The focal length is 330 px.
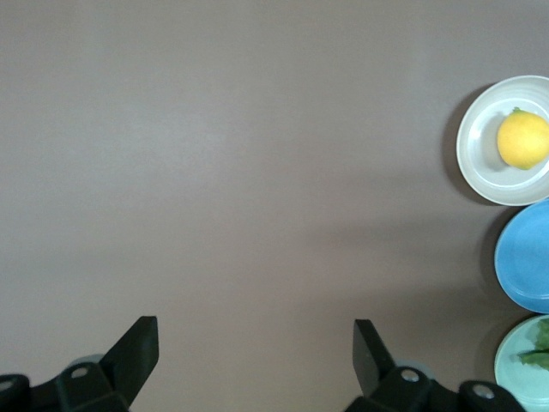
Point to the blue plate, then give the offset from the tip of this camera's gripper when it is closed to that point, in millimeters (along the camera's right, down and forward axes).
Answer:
(527, 257), offset (432, 19, 392)

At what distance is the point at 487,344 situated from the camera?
58.6cm

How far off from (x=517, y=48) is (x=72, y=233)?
2.579ft

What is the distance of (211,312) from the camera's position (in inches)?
23.12

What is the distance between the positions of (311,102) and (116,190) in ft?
1.171

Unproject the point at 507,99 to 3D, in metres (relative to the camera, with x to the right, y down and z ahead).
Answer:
(0.359, -0.171, 0.515)

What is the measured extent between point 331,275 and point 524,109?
0.403 m

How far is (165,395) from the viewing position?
61.3cm

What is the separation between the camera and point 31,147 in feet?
1.808

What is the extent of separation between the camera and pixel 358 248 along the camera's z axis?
565mm

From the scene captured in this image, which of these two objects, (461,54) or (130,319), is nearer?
(461,54)

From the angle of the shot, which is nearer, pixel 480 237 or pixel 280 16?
pixel 280 16

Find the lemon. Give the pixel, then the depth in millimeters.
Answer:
(521, 140), 477 millimeters

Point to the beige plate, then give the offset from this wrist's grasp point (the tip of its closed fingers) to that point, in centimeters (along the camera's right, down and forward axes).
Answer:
(478,162), offset (33.2, -13.8, 36.4)

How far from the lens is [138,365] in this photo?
5.16 inches

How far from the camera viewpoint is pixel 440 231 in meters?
0.558

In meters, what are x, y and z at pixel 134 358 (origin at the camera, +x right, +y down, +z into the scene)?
(-0.055, 0.057, 0.128)

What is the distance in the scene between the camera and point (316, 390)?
605 millimetres

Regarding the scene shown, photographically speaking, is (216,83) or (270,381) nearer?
(216,83)

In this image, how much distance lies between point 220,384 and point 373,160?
0.485 meters
